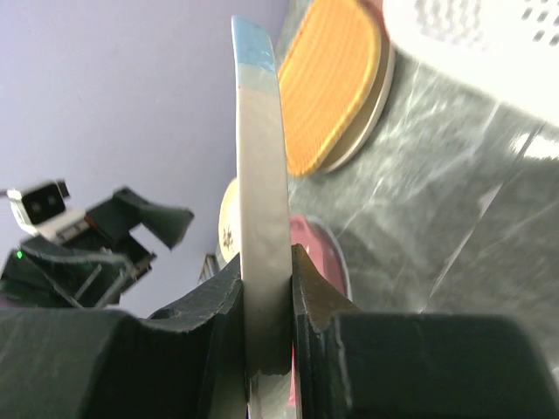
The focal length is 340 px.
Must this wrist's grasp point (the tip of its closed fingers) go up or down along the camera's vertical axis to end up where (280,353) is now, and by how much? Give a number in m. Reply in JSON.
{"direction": "down", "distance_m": 0.023}

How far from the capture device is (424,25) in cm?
20.0

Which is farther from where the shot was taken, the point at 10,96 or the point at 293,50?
the point at 10,96

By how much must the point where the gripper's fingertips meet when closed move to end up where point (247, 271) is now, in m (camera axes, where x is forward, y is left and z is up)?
(-0.053, 0.005, 0.001)

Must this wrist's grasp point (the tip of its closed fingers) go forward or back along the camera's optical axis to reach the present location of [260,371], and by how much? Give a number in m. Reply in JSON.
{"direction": "back", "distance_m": 0.052}

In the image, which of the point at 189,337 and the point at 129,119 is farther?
the point at 129,119

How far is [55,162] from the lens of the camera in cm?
62.5

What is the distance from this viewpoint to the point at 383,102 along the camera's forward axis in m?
0.336

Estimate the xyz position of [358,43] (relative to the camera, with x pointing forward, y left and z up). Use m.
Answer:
(0.350, -0.075, 0.169)

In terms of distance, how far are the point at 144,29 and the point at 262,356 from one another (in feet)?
2.078

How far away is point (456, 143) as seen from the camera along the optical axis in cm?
26.7

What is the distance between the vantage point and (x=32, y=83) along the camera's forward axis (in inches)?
21.96

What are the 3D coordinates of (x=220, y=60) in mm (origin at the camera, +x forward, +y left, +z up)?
(636, 122, 274)

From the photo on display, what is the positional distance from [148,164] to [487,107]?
60.7cm

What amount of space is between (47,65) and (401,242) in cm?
61.1

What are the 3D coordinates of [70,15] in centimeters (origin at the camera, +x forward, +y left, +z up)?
(53.4, 34.0, 30.3)

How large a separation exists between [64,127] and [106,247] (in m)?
0.337

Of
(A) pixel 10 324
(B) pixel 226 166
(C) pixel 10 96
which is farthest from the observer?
(B) pixel 226 166

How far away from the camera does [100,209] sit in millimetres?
407

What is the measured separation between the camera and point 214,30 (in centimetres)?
60.9

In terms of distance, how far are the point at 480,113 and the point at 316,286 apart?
0.228 m

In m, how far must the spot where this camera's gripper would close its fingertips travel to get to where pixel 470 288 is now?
0.170

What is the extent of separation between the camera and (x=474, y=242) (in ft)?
0.800

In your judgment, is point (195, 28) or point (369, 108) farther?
point (195, 28)

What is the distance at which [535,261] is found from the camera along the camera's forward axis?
0.208m

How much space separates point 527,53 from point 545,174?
0.082 meters

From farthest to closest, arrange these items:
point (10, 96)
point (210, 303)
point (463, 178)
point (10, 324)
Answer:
point (10, 96), point (463, 178), point (210, 303), point (10, 324)
